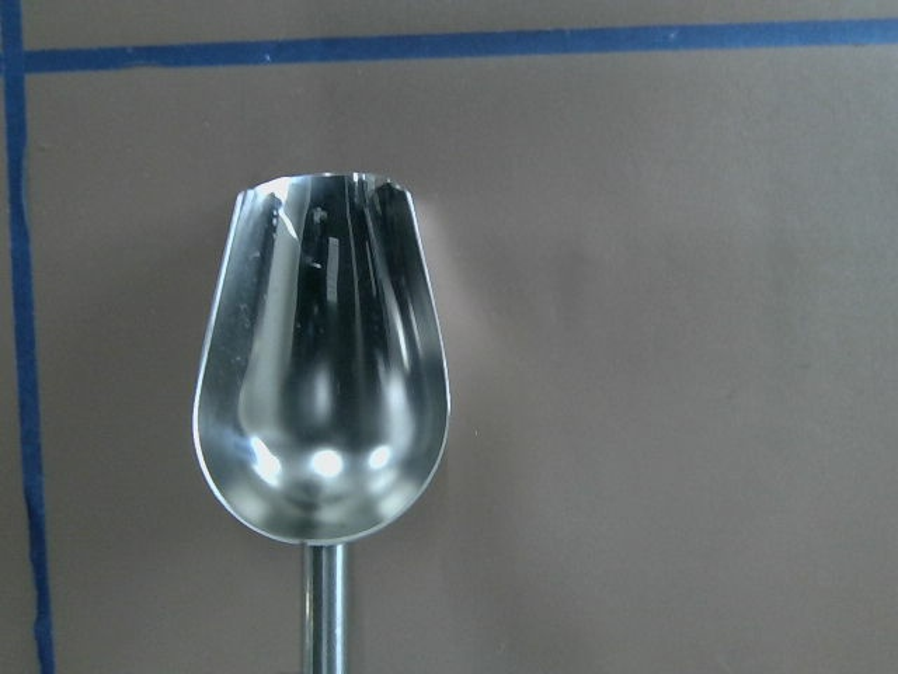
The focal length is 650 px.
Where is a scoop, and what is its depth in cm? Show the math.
Location: (323, 400)
Opposite edges: (194, 424), (446, 424)
Size in pixels = 446 - 194 = 252 px
True size ~ 10.3 cm
Depth = focal length * true size / size in pixels = 650 * 10.3 / 252 = 26.6 cm
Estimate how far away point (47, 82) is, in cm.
28.2
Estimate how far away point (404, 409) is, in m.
0.270
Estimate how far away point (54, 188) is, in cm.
28.6
